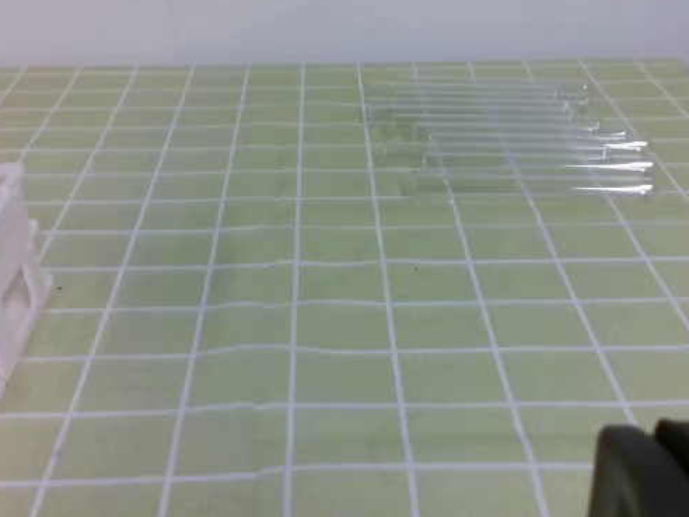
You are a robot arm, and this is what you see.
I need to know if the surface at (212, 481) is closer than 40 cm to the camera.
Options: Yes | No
Yes
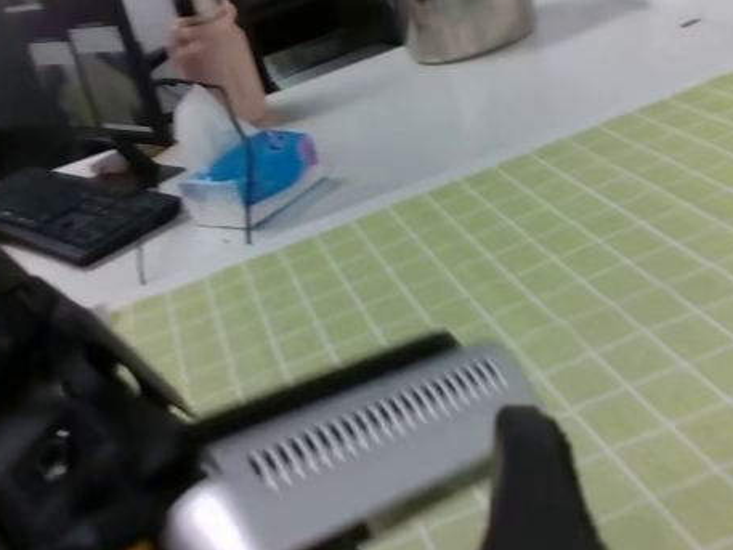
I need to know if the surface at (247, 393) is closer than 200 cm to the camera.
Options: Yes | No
Yes
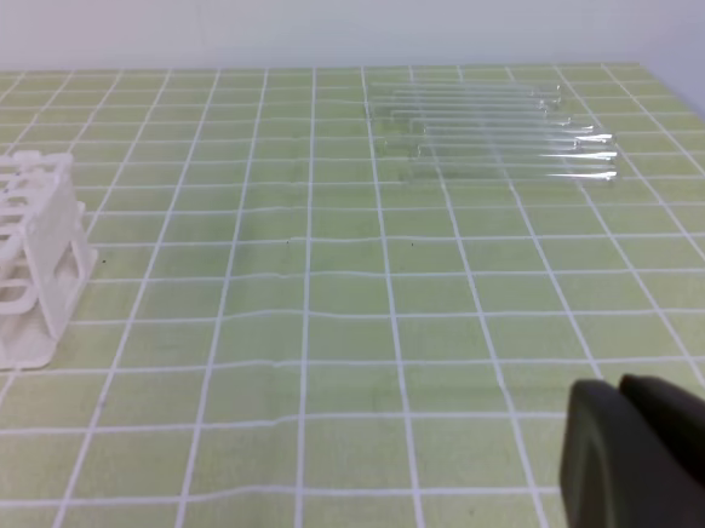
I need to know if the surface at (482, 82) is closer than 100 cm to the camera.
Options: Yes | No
Yes
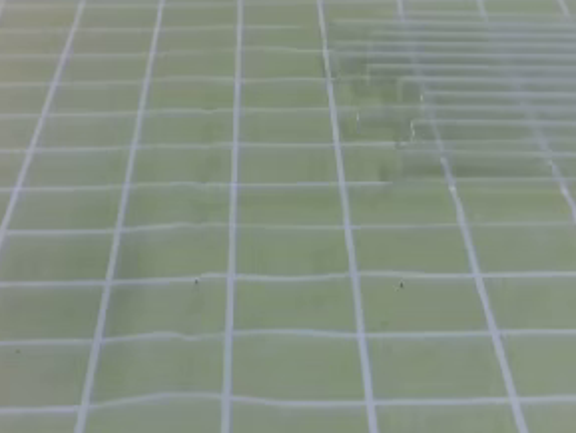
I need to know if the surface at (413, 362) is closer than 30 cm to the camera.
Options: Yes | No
No
